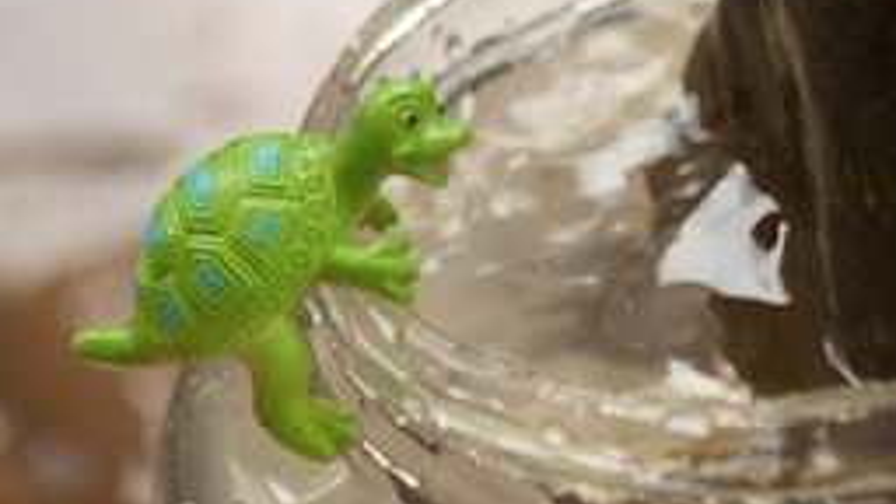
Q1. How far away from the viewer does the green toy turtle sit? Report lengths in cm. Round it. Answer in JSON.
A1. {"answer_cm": 54}

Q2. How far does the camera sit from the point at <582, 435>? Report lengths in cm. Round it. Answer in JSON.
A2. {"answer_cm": 55}

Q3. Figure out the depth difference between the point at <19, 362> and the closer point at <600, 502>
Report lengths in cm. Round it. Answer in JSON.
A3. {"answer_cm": 20}

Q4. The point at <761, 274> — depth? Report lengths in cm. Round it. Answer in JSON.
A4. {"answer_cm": 58}

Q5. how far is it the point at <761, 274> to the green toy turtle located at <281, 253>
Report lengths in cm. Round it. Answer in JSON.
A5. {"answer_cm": 6}

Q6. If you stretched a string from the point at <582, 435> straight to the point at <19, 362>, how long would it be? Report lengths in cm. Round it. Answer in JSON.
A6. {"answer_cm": 22}

